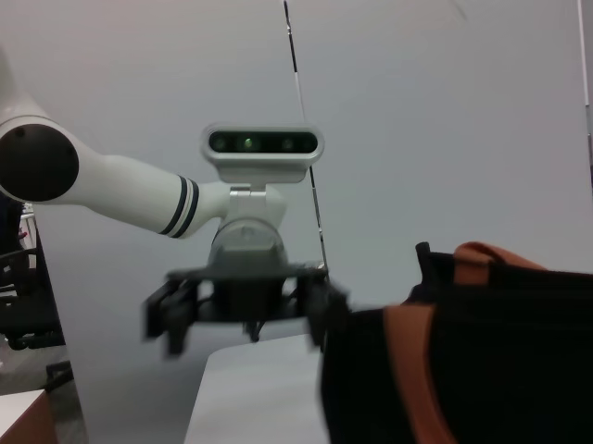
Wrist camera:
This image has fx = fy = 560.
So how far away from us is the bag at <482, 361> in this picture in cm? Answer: 27.6 centimeters or so.
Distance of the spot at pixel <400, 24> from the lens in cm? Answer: 76.8 centimeters, roughly.
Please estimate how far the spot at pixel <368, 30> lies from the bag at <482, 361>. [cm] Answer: Roughly 59.3 centimeters.
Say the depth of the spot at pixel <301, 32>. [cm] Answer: Looks like 76.3 centimeters.
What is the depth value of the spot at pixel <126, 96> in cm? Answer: Roughly 76.4 centimeters.
